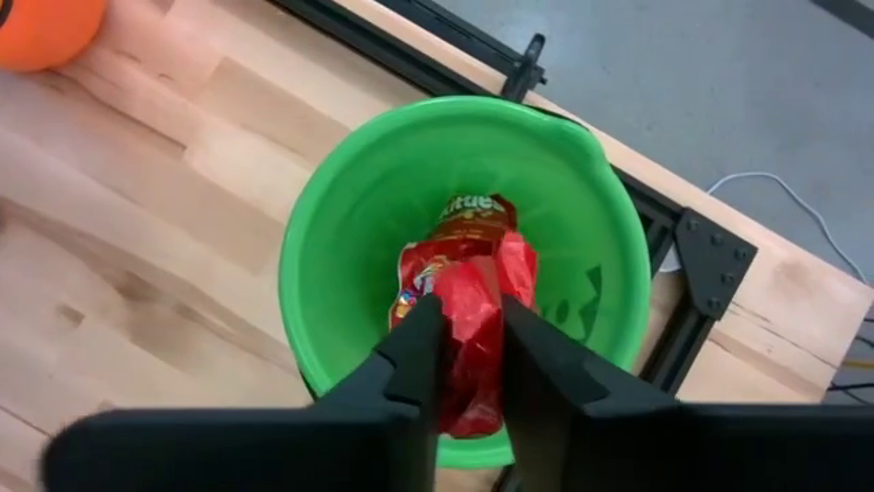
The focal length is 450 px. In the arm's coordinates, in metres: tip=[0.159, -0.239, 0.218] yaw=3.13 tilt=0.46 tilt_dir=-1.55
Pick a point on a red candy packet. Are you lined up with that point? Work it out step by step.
Red candy packet: at (471, 321)
Going straight down, the gripper lands at: (477, 318)
Error right in the image ≈ -0.002 m
Error up in the image ≈ 0.000 m
Image right, in the arm's axes = (cos(yaw), sin(yaw)) = (cos(3.13), sin(3.13)) = (-1.000, 0.012)
Image up, in the arm's axes = (-sin(yaw), cos(yaw)) = (-0.012, -1.000)
Move = error right × image right + error up × image up = -0.002 × (-1.000, 0.012) + 0.000 × (-0.012, -1.000) = (0.002, 0.000) m
New position = tip + move = (0.159, -0.239) + (0.002, 0.000) = (0.161, -0.239) m
Distance to move = √(0.002² + 0.000²) = 0.002 m
Lined up (within 0.02 m)? 0.002 < 0.02, so yes
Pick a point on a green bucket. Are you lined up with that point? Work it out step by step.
Green bucket: at (329, 205)
Going straight down, the gripper lands at: (477, 318)
Error right in the image ≈ -0.062 m
Error up in the image ≈ 0.045 m
Image right, in the arm's axes = (cos(yaw), sin(yaw)) = (cos(3.13), sin(3.13)) = (-1.000, 0.012)
Image up, in the arm's axes = (-sin(yaw), cos(yaw)) = (-0.012, -1.000)
Move = error right × image right + error up × image up = -0.062 × (-1.000, 0.012) + 0.045 × (-0.012, -1.000) = (0.061, -0.046) m
New position = tip + move = (0.159, -0.239) + (0.061, -0.046) = (0.220, -0.285) m
Distance to move = √(0.061² + (-0.046)²) = 0.076 m
Lined up (within 0.02 m)? 0.076 ≥ 0.02, so no
